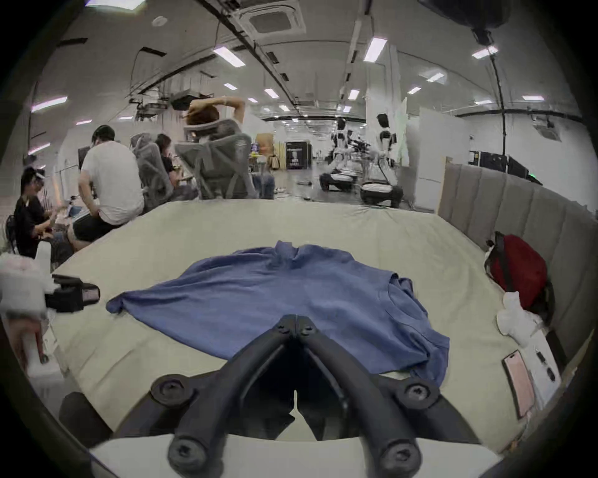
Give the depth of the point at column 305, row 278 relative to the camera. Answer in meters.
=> Approximately 0.40 m.
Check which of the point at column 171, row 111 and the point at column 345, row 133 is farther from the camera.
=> The point at column 171, row 111 is further away.
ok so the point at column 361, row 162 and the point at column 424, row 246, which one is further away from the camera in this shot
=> The point at column 361, row 162 is deeper.
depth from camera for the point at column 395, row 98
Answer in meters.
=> About 3.80 m.
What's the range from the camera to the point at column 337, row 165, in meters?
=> Approximately 3.48 m.
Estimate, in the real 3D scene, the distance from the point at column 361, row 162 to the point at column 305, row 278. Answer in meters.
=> 3.78 m
